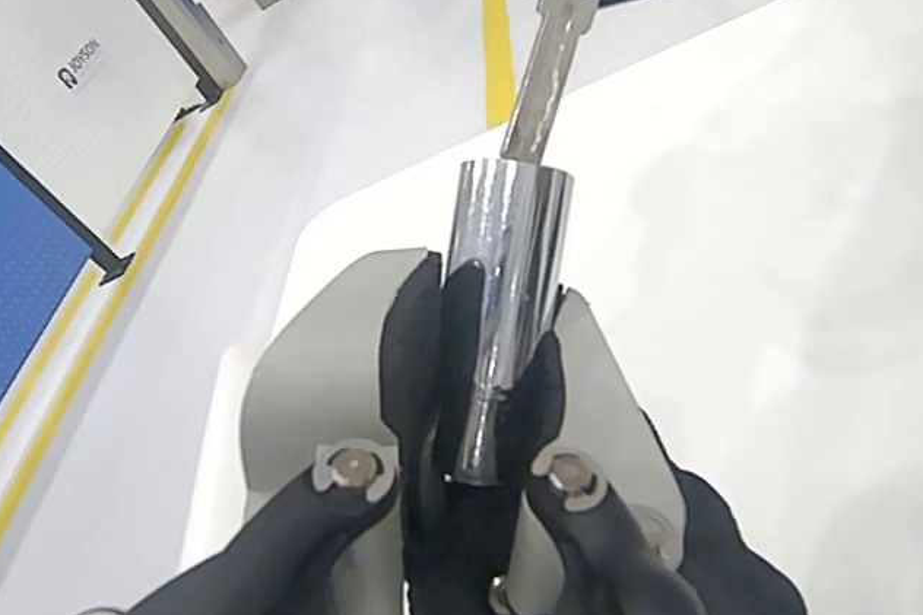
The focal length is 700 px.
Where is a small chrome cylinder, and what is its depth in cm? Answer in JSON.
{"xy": [511, 208], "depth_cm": 11.0}
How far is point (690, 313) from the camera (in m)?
0.420
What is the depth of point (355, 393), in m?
0.091
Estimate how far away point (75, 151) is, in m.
2.898
